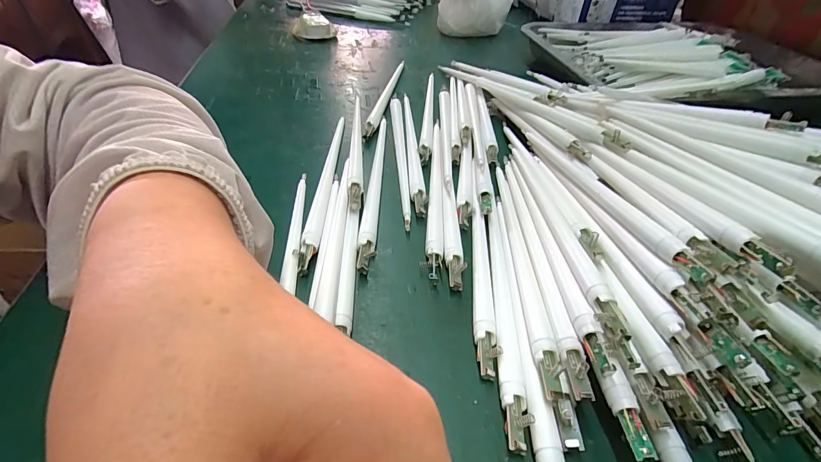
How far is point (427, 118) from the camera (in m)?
0.390
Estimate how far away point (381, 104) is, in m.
0.415
